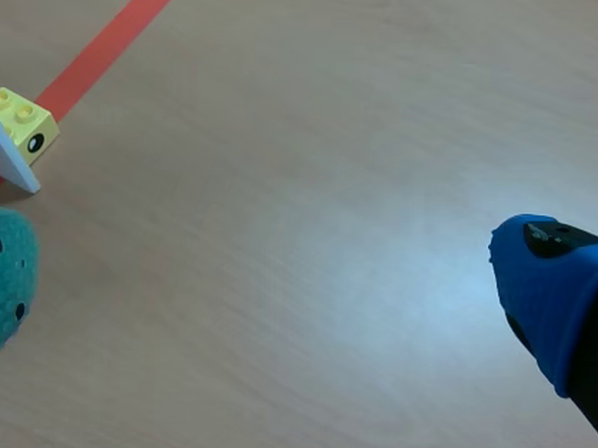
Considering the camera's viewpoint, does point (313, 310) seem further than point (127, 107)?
No

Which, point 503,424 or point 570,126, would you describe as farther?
point 570,126

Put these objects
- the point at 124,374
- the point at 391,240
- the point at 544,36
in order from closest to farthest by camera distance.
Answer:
the point at 124,374
the point at 391,240
the point at 544,36

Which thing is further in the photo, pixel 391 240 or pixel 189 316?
pixel 391 240

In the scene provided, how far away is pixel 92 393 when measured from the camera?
265 mm

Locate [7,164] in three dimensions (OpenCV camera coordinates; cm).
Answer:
(-14.4, -2.9, 27.9)

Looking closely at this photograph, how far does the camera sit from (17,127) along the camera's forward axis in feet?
0.966

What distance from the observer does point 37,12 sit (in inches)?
13.74

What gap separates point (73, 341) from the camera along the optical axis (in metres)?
0.274

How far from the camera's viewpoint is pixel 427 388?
10.97 inches

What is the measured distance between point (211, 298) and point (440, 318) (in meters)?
0.120

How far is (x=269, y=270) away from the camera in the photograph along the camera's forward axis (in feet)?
0.971

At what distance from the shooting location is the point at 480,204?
323 millimetres

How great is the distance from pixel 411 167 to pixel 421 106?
45mm

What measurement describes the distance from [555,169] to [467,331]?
12.3cm

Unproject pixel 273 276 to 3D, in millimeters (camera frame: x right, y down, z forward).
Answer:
(-13, 27, 295)

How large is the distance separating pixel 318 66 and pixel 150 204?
137 mm

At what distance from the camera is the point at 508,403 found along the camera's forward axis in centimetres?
27.9

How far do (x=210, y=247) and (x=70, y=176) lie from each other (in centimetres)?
8.7

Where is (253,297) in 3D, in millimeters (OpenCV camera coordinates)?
(-23, 38, 290)

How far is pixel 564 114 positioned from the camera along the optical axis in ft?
1.162

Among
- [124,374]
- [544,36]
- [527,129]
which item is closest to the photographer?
[124,374]

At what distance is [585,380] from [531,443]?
0.215m
